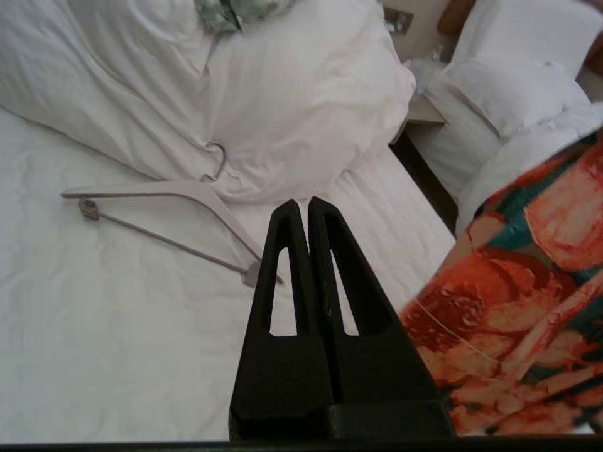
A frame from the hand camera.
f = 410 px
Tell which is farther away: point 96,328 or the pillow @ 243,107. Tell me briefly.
Of point 96,328 and the pillow @ 243,107, the camera is farther from the pillow @ 243,107.
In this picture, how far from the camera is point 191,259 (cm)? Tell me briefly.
Point 191,259 is at a depth of 74.5 cm.
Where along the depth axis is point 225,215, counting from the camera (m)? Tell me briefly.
Along the camera's viewing axis, point 225,215 is 0.788 m out.
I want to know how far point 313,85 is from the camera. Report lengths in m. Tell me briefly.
Point 313,85 has a depth from the camera of 0.855 m.
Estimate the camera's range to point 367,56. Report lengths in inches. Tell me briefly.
In camera coordinates, point 367,56 has a depth of 39.9 in.
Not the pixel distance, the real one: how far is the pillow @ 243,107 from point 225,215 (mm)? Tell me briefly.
The distance of the pillow @ 243,107 from point 225,215 is about 217 mm.
